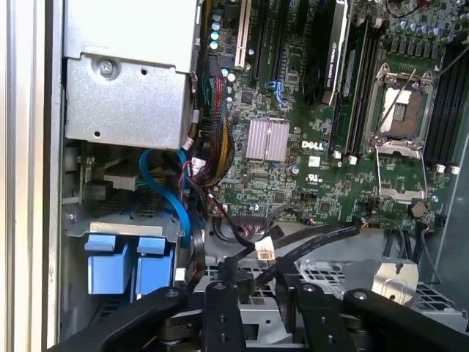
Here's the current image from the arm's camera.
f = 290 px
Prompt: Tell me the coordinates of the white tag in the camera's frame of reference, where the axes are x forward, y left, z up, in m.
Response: (0.215, -0.022, -0.053)

